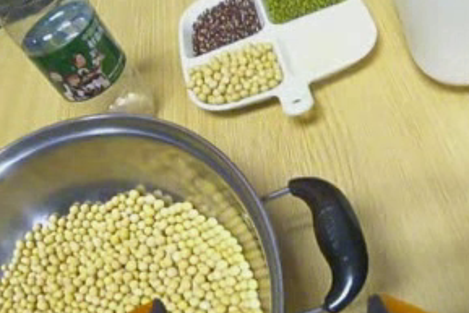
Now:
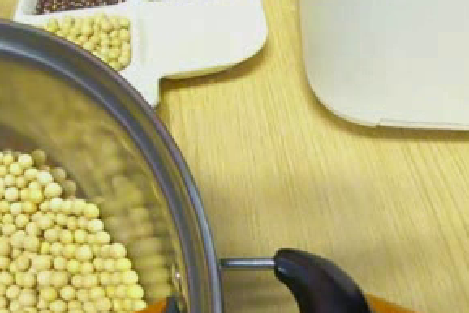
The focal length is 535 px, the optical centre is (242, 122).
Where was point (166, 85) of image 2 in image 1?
[314, 87]
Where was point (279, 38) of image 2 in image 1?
[386, 29]
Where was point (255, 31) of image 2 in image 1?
[367, 30]
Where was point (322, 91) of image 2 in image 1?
[426, 66]
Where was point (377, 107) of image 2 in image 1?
out of view
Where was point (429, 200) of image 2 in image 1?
out of view
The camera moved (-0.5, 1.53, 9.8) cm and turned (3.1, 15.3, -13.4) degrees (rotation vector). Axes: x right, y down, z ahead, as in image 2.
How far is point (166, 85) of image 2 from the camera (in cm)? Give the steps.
Match in image 1: (314, 87)
Lens distortion: too large to triangulate
Estimated depth ≈ 28.4 cm
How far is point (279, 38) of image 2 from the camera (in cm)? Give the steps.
Match in image 1: (386, 29)
Lens distortion: too large to triangulate
Estimated depth ≈ 31.8 cm
